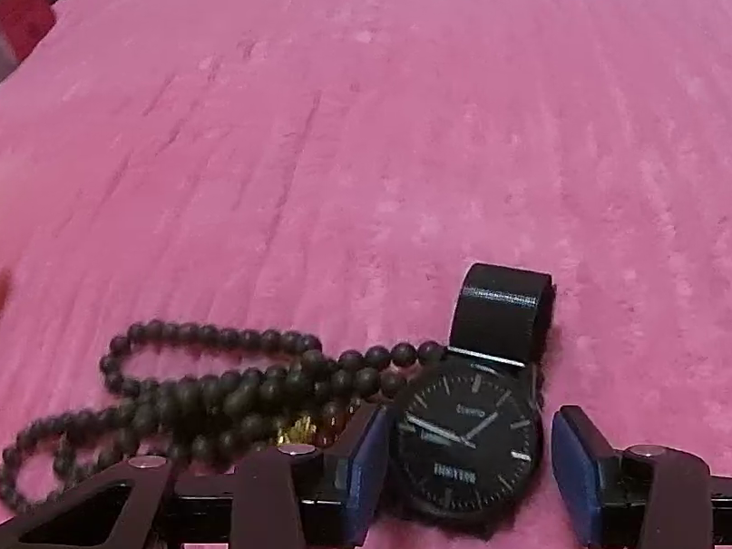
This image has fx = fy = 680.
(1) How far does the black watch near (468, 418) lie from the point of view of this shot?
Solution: 16.1 cm.
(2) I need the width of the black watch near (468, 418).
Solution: 3.4 cm.
